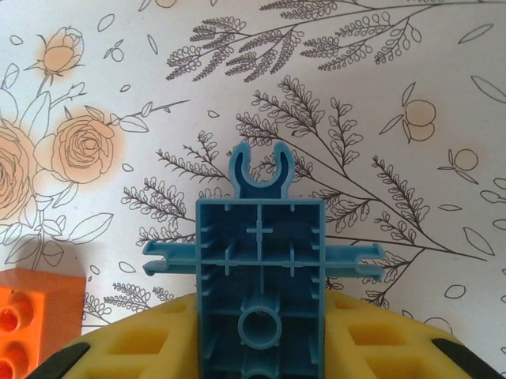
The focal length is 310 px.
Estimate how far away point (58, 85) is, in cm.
12.0
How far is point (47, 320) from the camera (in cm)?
9.9
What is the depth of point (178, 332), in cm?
6.8
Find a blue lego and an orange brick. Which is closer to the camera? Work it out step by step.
Blue lego: at (261, 260), depth ≈ 7.3 cm
Orange brick: at (41, 303), depth ≈ 9.7 cm
Comparison: 7.3 < 9.7
Closer to the camera: blue lego
